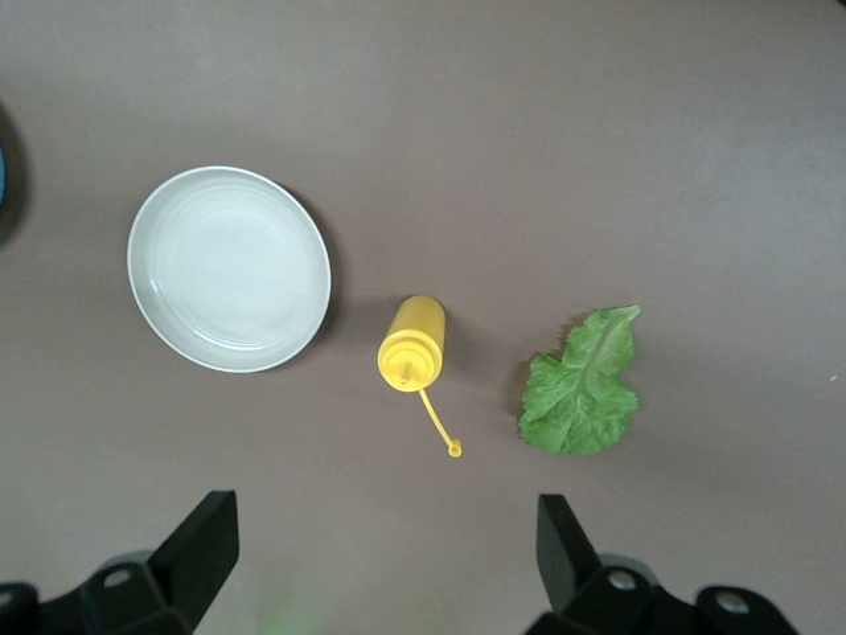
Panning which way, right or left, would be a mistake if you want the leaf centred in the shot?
left
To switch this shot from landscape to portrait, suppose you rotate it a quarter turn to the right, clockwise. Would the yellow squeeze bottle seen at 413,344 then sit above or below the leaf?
above
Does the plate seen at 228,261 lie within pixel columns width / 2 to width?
no
